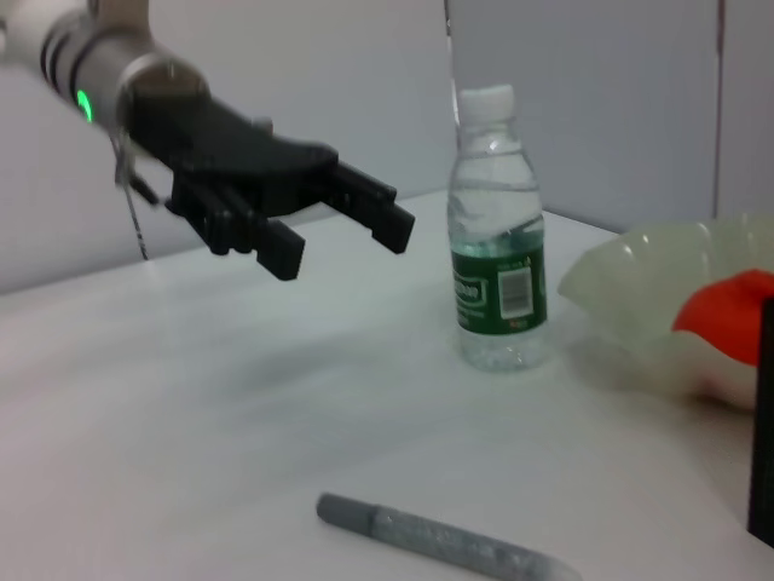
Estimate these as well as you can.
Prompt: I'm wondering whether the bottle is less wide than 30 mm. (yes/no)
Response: No.

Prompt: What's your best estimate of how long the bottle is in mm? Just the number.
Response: 173

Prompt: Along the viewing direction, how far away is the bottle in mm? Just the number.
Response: 434

